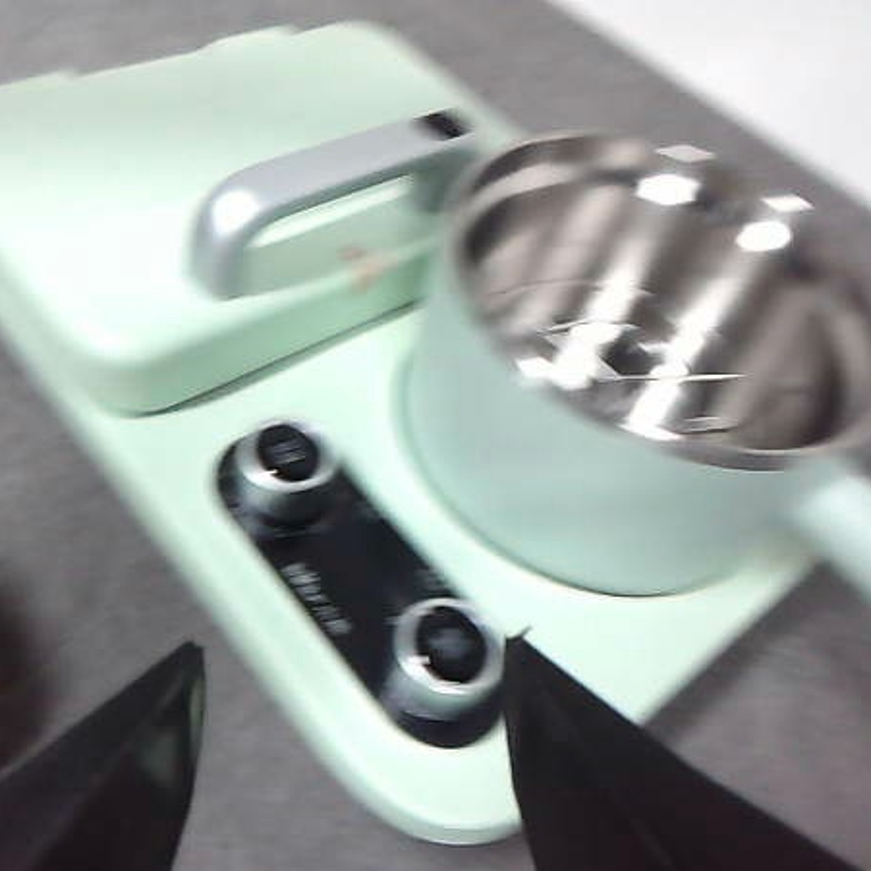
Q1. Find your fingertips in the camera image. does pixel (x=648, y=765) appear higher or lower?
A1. lower

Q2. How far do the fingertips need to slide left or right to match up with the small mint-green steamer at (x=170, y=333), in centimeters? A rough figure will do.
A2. left 7 cm

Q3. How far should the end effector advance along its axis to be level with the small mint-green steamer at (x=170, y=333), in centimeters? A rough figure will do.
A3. 20 cm

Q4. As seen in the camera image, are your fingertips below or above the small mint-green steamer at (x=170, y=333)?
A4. below

